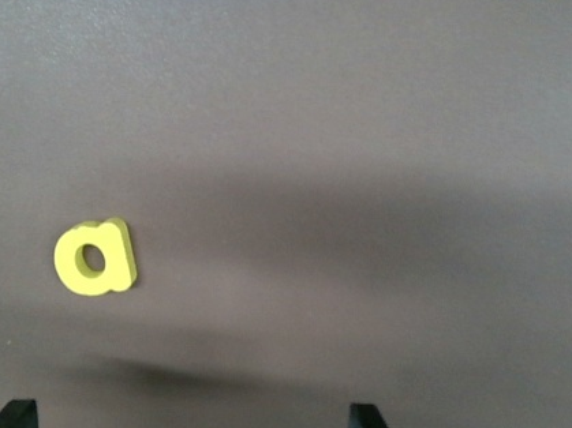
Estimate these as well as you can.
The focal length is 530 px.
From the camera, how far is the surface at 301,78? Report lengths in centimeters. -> 17.2 centimeters.
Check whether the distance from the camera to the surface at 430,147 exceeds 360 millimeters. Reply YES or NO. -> NO.
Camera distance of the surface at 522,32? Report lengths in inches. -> 6.8 inches.
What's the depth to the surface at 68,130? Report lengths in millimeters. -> 171 millimeters.
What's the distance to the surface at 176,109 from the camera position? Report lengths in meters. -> 0.172 meters.
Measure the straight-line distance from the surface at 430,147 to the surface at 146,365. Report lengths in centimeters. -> 12.6 centimeters.
